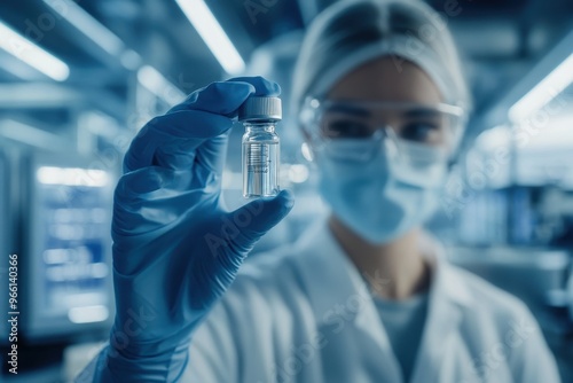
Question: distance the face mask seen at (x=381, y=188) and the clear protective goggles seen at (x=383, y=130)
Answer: About 2.3 inches.

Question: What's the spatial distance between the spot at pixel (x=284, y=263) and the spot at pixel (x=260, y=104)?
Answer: About 12.1 inches.

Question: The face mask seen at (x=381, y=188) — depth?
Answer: About 30.0 inches.

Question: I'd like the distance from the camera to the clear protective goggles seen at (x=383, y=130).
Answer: About 29.7 inches.

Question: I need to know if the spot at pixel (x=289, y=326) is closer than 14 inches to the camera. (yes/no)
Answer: No.

